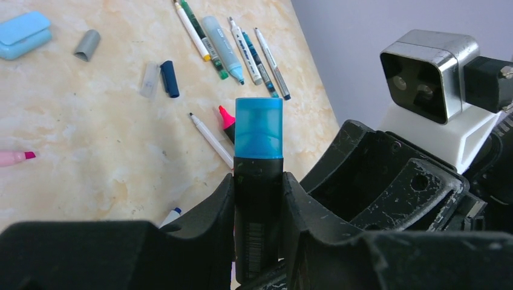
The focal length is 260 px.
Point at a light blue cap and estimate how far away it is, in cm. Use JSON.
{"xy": [259, 111], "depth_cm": 13.7}
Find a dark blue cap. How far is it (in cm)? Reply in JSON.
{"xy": [166, 67], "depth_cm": 29.1}
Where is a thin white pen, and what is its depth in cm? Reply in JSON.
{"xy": [205, 132], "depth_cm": 30.6}
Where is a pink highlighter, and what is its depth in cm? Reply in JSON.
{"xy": [11, 157], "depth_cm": 18.3}
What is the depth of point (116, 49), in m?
0.268
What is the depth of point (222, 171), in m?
0.312
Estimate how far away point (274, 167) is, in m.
0.138
